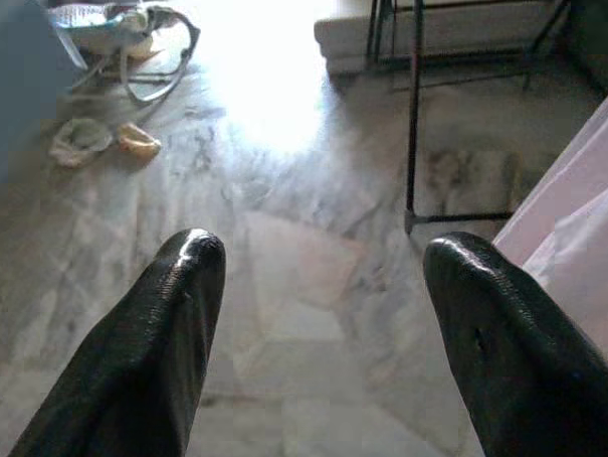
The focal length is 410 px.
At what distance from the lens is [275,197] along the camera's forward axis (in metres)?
1.043

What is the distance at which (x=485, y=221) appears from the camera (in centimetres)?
91.9

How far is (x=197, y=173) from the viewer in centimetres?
112.8

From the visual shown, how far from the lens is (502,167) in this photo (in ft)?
3.414

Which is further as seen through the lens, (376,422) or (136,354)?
(376,422)

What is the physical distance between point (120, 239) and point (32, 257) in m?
0.215

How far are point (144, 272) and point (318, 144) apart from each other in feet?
3.698

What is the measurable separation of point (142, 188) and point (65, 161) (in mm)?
299

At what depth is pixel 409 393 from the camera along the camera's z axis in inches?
27.87

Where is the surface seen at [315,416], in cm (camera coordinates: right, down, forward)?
(1.8, 32.3, 69.6)

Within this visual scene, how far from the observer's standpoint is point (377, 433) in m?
0.669

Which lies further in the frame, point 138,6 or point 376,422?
point 138,6

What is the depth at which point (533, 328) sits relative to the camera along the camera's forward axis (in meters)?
0.061

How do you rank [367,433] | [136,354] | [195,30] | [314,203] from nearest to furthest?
[136,354] → [367,433] → [314,203] → [195,30]

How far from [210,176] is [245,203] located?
158mm

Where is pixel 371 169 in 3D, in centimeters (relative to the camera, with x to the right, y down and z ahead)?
(17.7, -15.6, 108.2)

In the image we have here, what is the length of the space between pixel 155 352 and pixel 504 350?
0.177ft

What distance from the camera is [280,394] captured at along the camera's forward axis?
72.7 centimetres

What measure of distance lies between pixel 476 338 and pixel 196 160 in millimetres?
1166

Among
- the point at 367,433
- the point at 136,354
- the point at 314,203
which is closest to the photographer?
the point at 136,354

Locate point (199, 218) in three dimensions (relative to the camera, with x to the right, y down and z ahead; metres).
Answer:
(-0.262, -0.024, 1.013)

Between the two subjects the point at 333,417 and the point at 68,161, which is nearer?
the point at 333,417

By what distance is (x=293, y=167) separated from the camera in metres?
1.115
